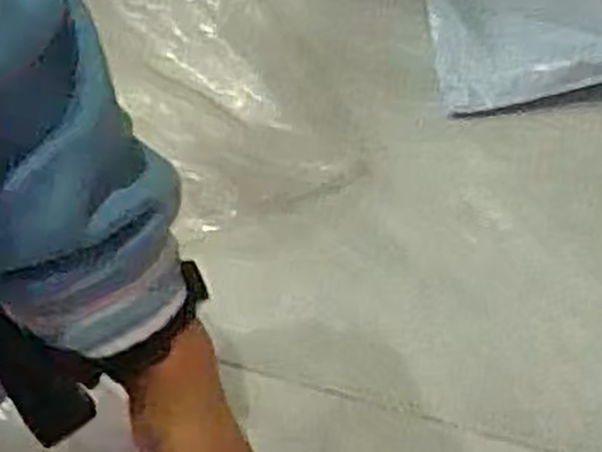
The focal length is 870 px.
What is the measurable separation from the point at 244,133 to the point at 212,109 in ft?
0.088

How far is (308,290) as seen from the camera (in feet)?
1.859

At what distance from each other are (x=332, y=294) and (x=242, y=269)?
6.1 centimetres

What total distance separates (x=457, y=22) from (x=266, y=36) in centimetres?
15.4

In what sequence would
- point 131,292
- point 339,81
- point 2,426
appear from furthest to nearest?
point 339,81, point 2,426, point 131,292

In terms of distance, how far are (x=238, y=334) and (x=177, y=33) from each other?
21.5cm

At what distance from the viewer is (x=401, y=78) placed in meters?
0.660

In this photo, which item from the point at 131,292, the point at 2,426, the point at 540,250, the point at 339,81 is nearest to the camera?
the point at 131,292

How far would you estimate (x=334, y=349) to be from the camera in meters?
0.546

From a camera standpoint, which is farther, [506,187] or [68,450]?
[506,187]

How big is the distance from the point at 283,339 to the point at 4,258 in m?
0.248

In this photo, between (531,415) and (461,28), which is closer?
(531,415)

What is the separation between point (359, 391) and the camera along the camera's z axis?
0.533 m

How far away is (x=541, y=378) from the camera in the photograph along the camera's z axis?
0.528 meters

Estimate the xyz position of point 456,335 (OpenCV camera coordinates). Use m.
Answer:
(0.099, 0.070, 0.549)

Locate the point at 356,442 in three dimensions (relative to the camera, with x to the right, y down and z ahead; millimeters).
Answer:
(34, 132, 521)

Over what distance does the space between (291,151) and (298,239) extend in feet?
0.221

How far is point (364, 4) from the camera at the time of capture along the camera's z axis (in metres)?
0.699

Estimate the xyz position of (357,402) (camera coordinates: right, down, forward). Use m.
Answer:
(0.035, 0.109, 0.531)

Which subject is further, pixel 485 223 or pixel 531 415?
pixel 485 223

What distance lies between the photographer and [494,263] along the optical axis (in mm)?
575

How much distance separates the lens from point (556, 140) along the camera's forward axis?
626mm

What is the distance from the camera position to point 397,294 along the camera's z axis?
1.861ft
